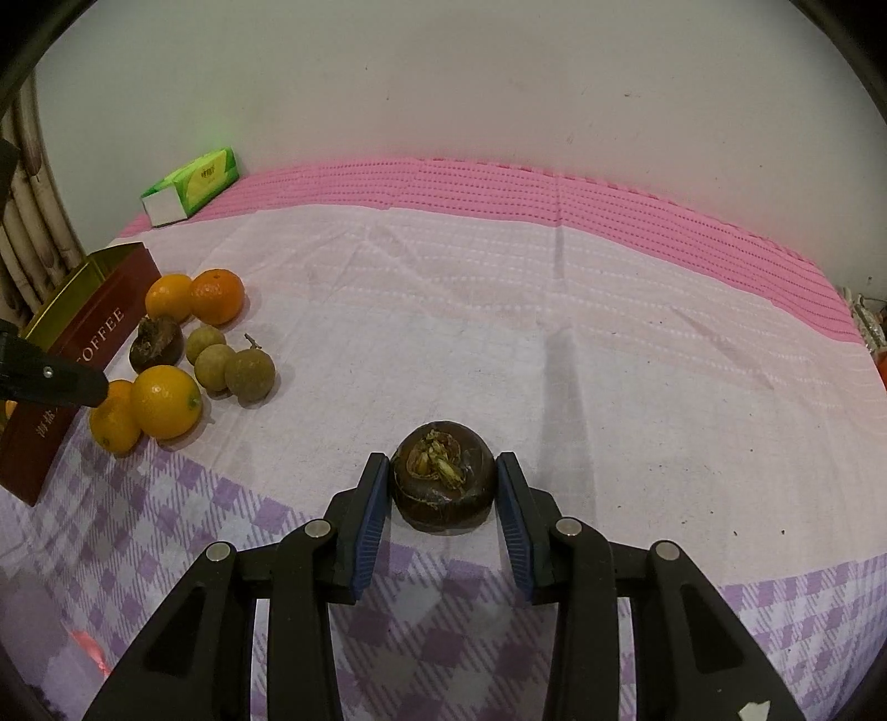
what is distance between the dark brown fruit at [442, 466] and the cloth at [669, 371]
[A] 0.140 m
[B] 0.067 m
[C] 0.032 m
[A] 0.140 m
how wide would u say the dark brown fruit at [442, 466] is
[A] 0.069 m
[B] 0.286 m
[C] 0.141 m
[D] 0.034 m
[D] 0.034 m
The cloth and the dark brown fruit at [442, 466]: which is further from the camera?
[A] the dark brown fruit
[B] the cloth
[B] the cloth
